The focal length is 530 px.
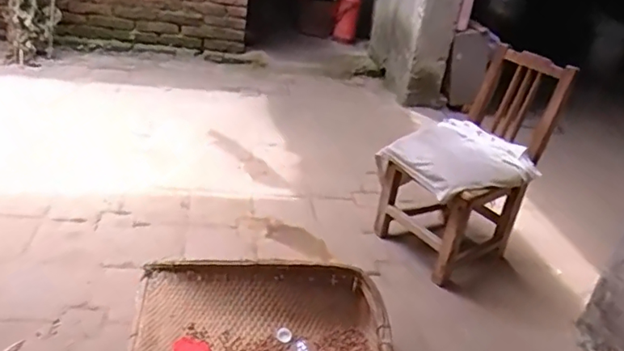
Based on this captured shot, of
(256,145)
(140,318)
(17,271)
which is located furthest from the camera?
(256,145)

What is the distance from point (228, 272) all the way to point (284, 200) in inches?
25.54

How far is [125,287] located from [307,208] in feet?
2.430

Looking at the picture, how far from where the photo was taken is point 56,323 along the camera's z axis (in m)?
1.211

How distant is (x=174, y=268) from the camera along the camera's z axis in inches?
51.61

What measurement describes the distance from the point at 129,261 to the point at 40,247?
22.5 centimetres

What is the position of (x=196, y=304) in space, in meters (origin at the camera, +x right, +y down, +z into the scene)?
(-0.274, 0.307, 1.266)

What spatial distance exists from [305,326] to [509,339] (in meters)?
0.559

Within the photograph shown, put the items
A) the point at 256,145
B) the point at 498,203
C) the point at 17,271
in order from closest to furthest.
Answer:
the point at 17,271, the point at 498,203, the point at 256,145

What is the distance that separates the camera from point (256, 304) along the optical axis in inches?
50.00

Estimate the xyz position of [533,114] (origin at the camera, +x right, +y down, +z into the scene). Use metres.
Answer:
(0.674, -0.185, 1.615)

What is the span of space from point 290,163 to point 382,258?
2.898 feet

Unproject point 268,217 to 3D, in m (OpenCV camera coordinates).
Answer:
(-0.145, 0.142, 1.780)

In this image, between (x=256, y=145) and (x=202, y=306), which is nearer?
(x=202, y=306)

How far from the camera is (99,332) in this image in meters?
1.191

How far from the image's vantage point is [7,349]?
3.720ft

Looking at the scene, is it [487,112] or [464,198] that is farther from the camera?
[487,112]

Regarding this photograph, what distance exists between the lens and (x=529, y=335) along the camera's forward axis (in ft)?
4.736

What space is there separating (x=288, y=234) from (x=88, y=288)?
0.610 m

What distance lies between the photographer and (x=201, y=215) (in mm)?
1708

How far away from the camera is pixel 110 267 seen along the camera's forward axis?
54.90 inches

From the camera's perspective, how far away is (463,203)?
4.633 feet

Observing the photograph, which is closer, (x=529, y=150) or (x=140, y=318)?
(x=140, y=318)
